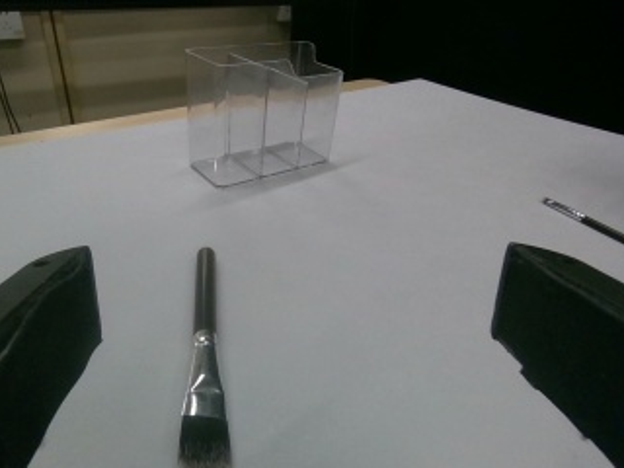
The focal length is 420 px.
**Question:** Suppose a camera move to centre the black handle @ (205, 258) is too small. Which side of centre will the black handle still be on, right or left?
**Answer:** left

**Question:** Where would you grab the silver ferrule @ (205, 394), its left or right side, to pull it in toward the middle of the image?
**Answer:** right

